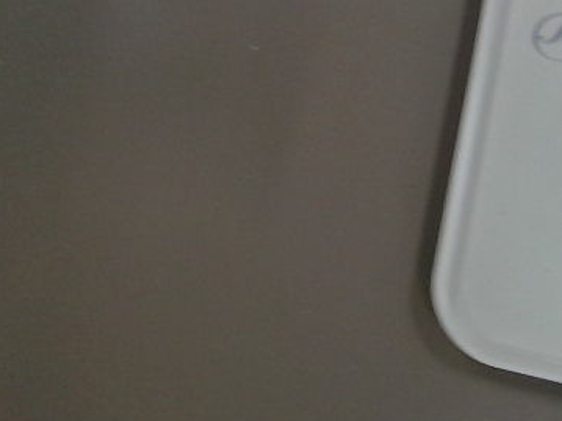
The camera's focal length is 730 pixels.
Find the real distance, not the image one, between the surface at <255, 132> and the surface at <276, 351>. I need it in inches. 4.1 in
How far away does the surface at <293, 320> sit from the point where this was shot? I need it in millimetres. 336 mm
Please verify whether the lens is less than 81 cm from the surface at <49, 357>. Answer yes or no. yes
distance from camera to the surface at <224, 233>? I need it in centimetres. 34.3 cm
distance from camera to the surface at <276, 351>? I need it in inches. 13.1 in
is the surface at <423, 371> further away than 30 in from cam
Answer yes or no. no
